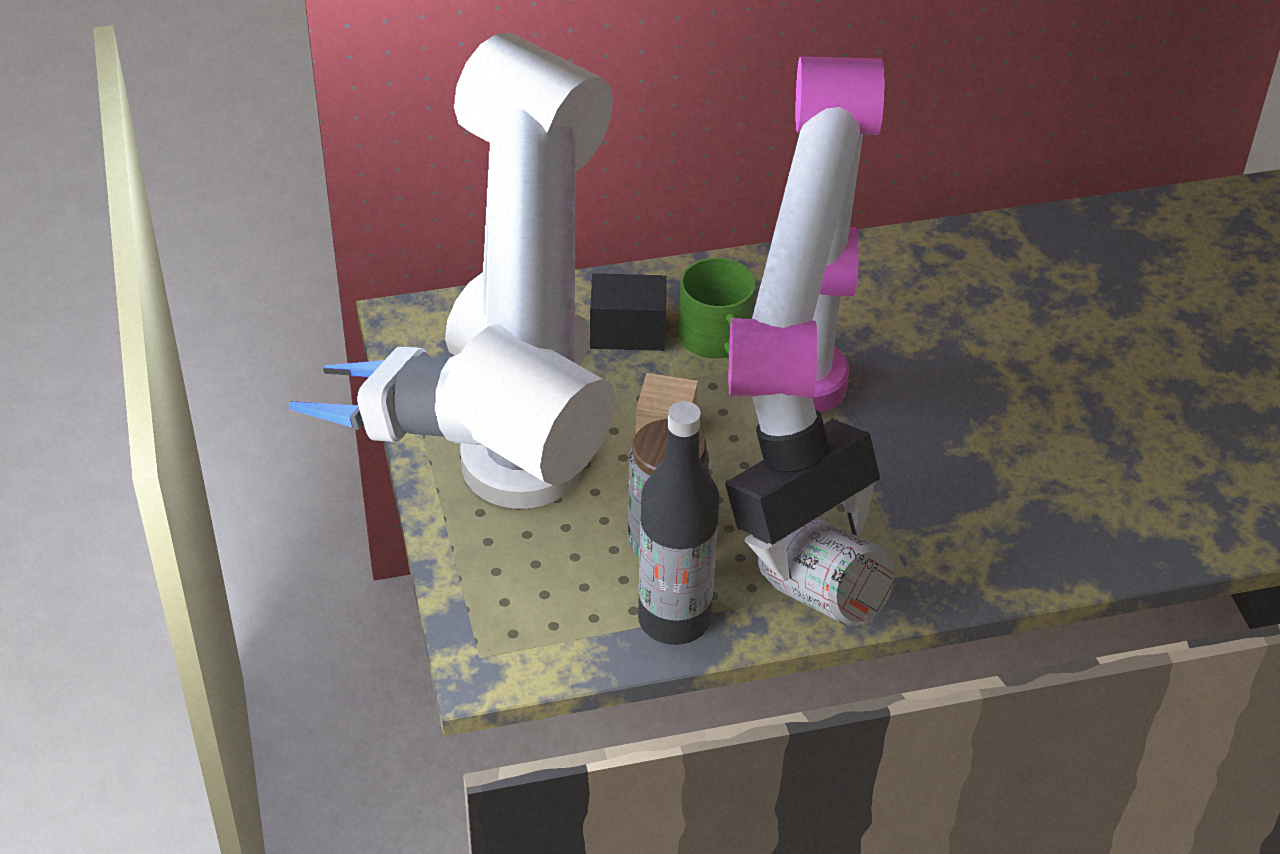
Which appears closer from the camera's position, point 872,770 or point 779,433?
point 872,770

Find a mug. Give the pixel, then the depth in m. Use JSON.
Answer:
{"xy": [713, 304], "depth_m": 2.443}

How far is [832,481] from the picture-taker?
2016 mm

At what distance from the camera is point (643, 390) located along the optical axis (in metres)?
2.27

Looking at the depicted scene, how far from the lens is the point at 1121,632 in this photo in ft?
9.86

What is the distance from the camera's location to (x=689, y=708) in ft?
9.50

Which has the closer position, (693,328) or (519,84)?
(519,84)

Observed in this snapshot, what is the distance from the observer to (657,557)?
2.01 meters

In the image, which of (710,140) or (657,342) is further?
(710,140)

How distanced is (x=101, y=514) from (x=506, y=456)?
1556mm

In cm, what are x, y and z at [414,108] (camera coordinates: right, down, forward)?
(-27.0, -38.1, 245.3)

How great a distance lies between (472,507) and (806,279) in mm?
487

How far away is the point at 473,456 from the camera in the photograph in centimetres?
222.8

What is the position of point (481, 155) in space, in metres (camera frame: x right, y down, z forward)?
(-0.195, -0.335, 2.527)

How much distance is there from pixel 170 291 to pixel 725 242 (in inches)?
46.54

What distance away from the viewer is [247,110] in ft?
12.56

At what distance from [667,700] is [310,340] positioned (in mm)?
934

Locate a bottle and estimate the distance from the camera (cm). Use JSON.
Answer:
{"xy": [678, 537], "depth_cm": 197.7}

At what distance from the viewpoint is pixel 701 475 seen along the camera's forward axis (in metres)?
1.96
